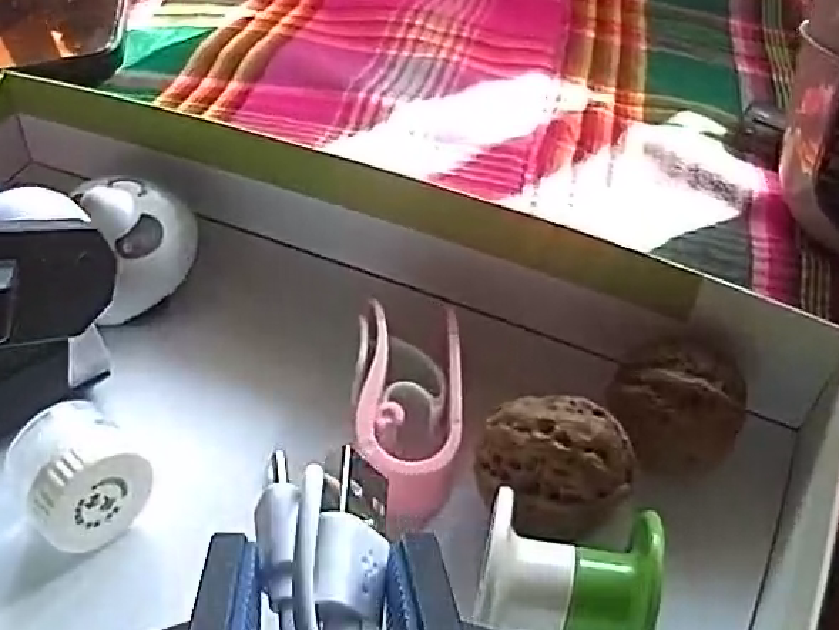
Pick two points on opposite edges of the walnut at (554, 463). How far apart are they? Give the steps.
Physical span ≈ 2.9 cm
Edges: (493, 413), (609, 508)
Apparent span = √((609 - 493)² + (508 - 413)²) = 150 px
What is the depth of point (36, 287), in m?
0.128
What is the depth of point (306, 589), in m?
0.114
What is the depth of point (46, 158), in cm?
25.7
